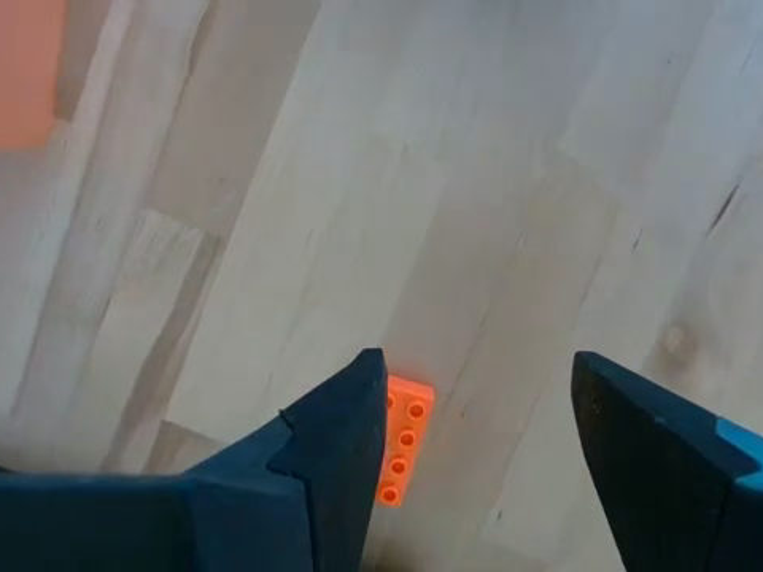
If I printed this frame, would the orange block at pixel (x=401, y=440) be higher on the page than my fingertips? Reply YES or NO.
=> NO
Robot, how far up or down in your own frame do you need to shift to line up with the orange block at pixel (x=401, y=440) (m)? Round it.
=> Down by 0.11 m
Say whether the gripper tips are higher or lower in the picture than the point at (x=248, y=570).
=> Higher
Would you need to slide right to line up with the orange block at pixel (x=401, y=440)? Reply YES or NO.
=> NO
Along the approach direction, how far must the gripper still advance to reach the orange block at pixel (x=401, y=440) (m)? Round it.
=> 0.13 m
